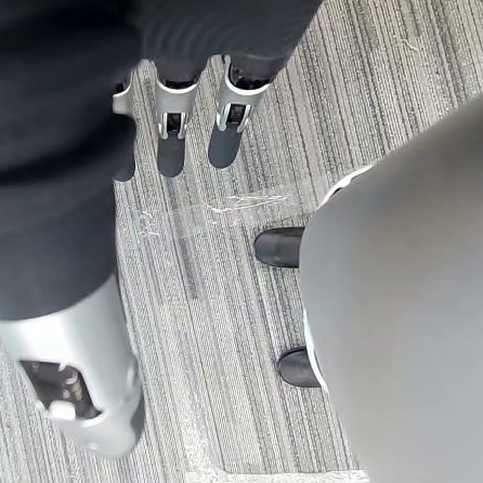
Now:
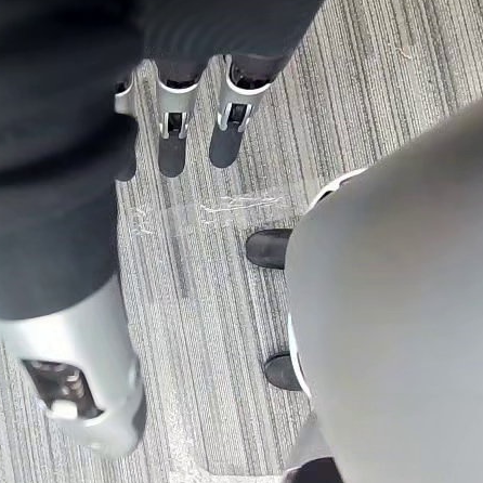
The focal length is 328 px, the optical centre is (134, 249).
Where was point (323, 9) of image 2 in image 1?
[326, 2]
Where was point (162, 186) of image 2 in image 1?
[168, 188]
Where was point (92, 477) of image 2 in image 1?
[108, 479]
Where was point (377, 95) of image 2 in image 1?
[384, 89]
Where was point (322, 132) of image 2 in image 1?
[328, 128]
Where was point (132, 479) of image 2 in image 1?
[148, 480]
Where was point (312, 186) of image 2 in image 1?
[320, 183]
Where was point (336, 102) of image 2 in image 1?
[342, 97]
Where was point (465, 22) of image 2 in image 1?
[471, 11]
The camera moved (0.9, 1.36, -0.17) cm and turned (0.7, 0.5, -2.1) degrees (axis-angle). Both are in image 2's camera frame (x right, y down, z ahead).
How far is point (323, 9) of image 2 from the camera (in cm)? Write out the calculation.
Same point in image 1: (326, 2)
Lens distortion: small
Without the rotation = (326, 2) rotated by (-0.7, -0.5, 2.1) degrees = (329, 16)
Parallax in y = 16 − 9 = 7 px, too small to triangulate
Estimated depth ≈ 53.3 cm
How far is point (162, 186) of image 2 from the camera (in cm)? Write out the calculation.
Same point in image 1: (168, 188)
Lens distortion: small
Without the rotation = (168, 188) rotated by (-0.7, -0.5, 2.1) degrees = (167, 193)
Parallax in y = 193 − 186 = 7 px, too small to triangulate
Estimated depth ≈ 61.9 cm
